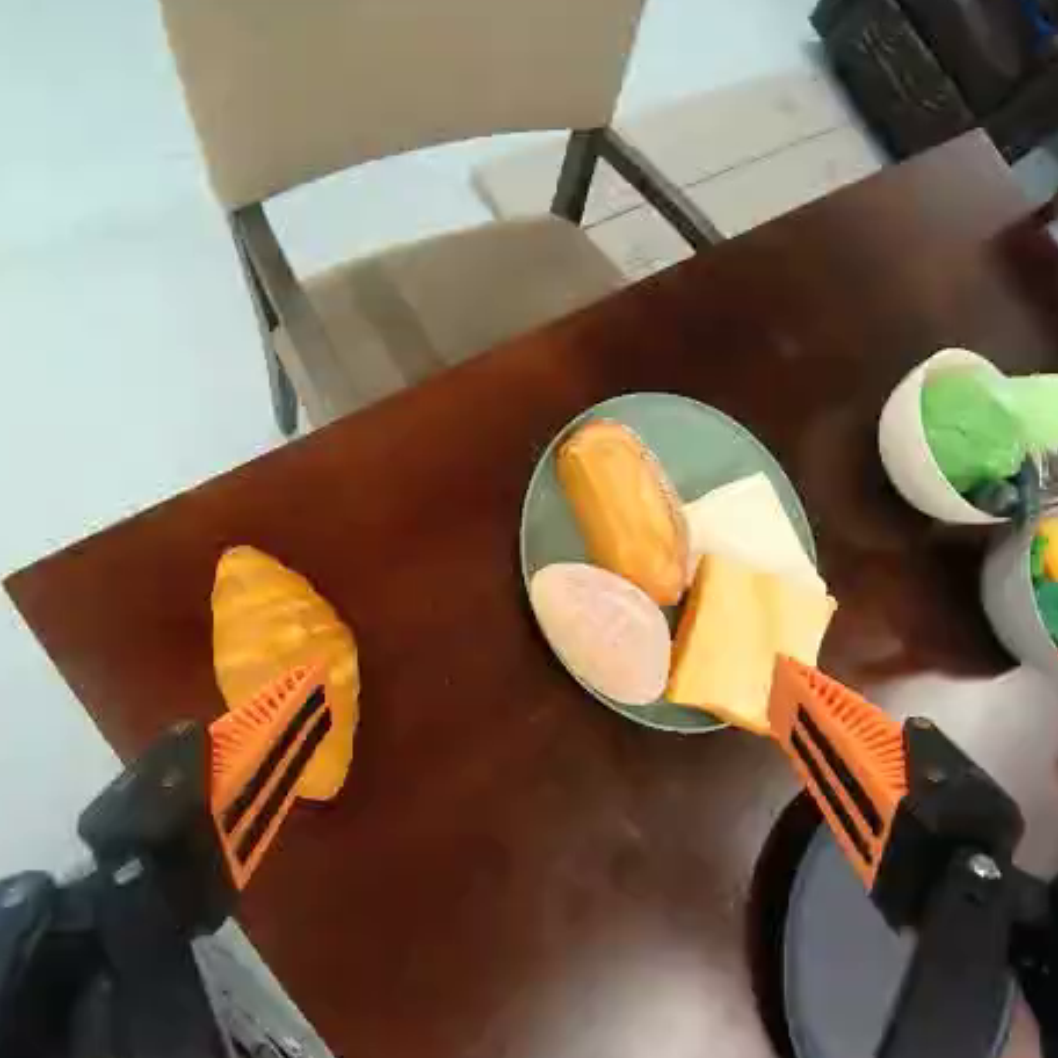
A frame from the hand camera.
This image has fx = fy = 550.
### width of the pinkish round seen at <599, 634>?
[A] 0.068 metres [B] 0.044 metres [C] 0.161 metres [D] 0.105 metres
A

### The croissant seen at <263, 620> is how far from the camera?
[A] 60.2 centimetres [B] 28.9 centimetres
B

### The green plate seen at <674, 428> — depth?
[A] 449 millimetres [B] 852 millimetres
A

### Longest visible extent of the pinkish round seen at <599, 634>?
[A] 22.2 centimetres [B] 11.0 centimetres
B

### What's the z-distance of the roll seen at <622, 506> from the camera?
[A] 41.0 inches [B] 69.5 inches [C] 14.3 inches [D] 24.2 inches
C

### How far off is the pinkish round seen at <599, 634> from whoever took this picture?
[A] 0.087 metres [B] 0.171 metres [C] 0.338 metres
C

